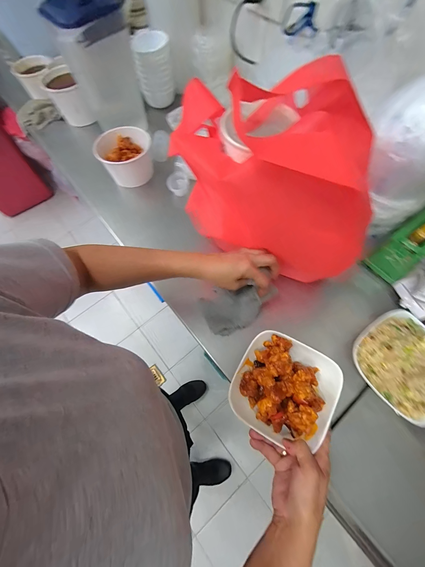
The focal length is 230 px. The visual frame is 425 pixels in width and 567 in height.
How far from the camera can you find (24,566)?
13.0 cm

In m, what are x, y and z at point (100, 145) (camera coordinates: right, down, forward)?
(-0.293, -0.361, 0.610)

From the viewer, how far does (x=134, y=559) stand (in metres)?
0.171

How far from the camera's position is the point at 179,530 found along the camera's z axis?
0.210 metres

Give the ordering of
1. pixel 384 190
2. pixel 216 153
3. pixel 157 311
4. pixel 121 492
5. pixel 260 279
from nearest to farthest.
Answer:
pixel 121 492 < pixel 216 153 < pixel 260 279 < pixel 384 190 < pixel 157 311

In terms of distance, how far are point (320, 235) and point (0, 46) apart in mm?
1317

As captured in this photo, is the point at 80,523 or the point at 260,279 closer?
the point at 80,523

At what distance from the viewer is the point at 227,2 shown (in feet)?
1.996

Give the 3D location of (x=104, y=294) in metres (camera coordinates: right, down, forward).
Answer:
(-0.671, 0.070, 1.451)

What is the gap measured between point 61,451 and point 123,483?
5.7 centimetres

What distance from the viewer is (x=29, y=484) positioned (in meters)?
0.152

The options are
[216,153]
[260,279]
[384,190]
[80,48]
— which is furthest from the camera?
[80,48]

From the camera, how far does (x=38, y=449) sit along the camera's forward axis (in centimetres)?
16.4

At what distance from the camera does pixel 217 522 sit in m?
0.997

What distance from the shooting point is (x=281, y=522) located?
0.907 ft

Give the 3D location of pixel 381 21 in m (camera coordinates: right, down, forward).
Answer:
(0.276, -0.426, 0.381)

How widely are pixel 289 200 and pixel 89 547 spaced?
37.3 centimetres

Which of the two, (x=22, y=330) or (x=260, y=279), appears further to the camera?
(x=260, y=279)

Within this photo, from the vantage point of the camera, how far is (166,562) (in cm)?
18.6

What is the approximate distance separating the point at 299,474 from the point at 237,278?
0.266 m

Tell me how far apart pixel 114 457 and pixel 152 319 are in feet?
4.086

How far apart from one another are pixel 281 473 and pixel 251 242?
344 mm
